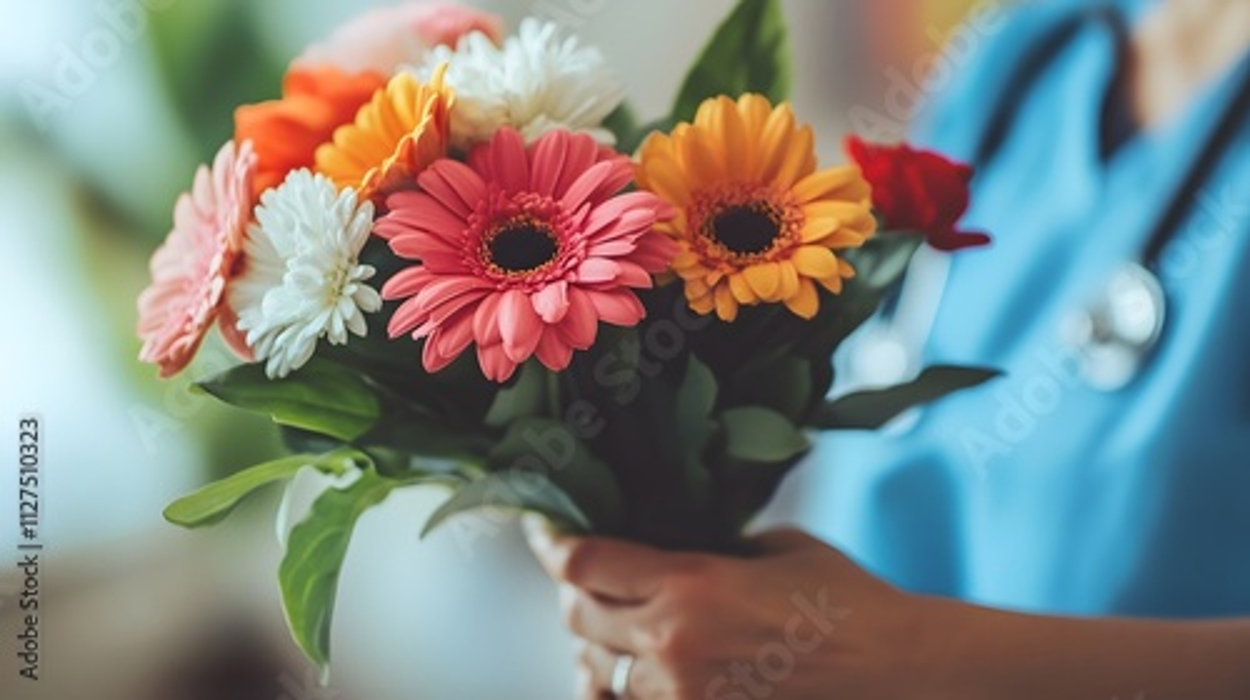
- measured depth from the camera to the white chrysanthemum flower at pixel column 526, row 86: 65.4 cm.
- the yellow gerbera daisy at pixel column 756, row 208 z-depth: 63.9 cm.
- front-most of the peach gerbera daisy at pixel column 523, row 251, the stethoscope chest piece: The peach gerbera daisy.
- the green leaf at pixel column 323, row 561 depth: 67.4 cm.
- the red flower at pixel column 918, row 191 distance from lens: 67.4 cm.
